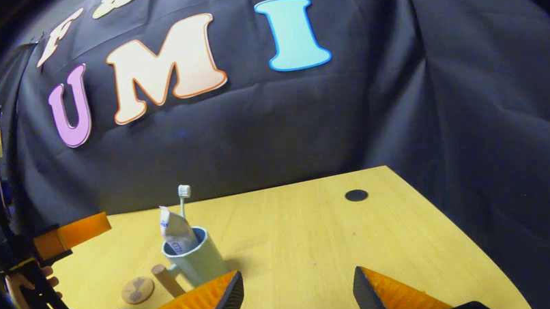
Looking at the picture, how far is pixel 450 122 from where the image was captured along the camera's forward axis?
0.55 metres

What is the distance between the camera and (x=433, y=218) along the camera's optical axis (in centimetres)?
32.1

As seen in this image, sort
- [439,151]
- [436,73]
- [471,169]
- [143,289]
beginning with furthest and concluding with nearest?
[439,151], [436,73], [471,169], [143,289]

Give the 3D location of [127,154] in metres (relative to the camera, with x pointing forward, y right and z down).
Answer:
(0.605, -0.490, -0.019)

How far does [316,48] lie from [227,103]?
12.26 inches

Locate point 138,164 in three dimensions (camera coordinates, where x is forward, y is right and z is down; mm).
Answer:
(616, -449, 19)

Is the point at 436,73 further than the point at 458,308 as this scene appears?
Yes

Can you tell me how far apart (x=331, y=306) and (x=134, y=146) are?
27.65 inches

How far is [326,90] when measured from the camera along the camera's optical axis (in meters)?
0.60

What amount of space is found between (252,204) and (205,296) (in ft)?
1.51

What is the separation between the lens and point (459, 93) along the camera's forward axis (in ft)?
1.54

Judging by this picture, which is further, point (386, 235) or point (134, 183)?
point (134, 183)

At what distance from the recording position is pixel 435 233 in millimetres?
281

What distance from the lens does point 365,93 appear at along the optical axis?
0.61m

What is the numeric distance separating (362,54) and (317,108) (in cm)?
24.9

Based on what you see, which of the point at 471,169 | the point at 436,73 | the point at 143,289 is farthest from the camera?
the point at 436,73

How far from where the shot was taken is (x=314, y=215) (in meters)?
0.43

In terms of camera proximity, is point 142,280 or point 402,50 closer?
point 142,280

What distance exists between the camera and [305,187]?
23.20 inches

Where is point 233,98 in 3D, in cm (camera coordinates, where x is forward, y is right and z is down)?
(59.6, -11.8, -18.1)

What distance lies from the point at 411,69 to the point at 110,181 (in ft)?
3.69

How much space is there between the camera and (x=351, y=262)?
278mm

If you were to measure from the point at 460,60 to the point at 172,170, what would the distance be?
964 mm
